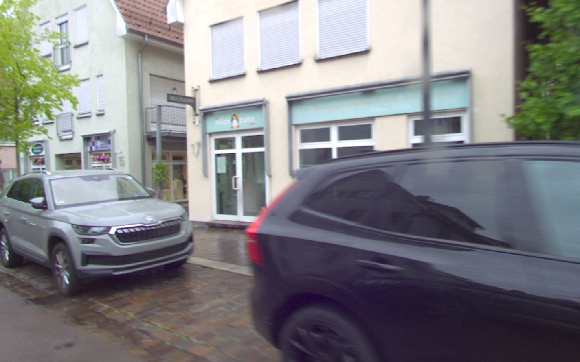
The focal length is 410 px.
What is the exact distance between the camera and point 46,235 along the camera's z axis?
5.52 m

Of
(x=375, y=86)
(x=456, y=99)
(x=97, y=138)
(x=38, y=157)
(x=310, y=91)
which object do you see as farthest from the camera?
(x=38, y=157)

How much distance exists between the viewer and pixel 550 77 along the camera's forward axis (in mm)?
5842

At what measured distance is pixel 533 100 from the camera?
5861mm

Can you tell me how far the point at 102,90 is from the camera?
15.2 m

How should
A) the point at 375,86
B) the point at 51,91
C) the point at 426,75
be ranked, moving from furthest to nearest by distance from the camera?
1. the point at 51,91
2. the point at 375,86
3. the point at 426,75

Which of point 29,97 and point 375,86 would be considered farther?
point 29,97

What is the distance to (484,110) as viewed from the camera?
283 inches

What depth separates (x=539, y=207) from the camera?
1.79 meters

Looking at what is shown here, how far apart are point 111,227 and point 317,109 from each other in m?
5.21

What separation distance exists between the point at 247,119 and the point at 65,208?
5194 mm

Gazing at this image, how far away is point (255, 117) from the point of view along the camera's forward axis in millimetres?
9811

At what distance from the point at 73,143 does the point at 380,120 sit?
13.3m

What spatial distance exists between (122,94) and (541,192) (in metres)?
14.8

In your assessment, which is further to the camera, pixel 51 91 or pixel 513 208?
pixel 51 91

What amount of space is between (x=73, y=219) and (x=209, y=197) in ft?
18.8

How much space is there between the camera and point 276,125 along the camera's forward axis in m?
9.55

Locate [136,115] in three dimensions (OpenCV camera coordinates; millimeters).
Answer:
(-5566, -2316, 14636)

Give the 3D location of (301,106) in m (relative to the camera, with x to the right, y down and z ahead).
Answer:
(0.26, -1.64, 9.14)

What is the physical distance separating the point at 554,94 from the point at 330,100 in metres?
4.13

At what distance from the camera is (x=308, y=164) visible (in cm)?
305

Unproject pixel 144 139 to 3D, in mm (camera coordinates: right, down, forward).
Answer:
(-5360, -1491, 14894)

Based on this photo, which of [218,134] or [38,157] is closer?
[218,134]
